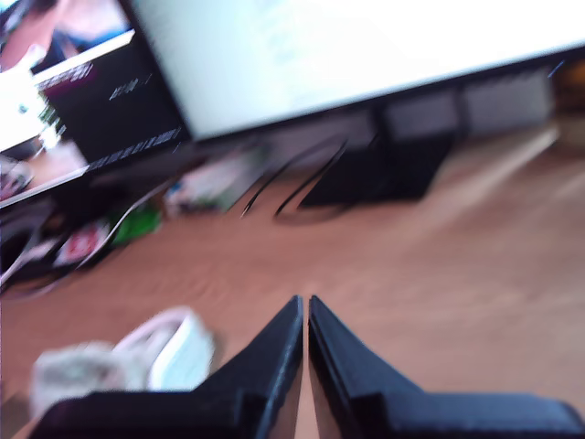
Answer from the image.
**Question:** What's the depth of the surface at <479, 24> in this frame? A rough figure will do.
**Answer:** approx. 38 centimetres

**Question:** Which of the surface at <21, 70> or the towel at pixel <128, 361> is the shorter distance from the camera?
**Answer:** the towel at pixel <128, 361>

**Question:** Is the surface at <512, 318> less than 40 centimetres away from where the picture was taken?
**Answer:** yes

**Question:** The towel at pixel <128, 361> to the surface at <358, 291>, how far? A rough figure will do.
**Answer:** approx. 20 centimetres

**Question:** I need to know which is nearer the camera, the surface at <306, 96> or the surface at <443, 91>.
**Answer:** the surface at <443, 91>

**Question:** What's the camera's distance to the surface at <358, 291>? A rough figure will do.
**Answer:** approx. 37 centimetres

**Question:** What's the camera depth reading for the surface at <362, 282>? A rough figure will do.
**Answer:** approx. 38 centimetres

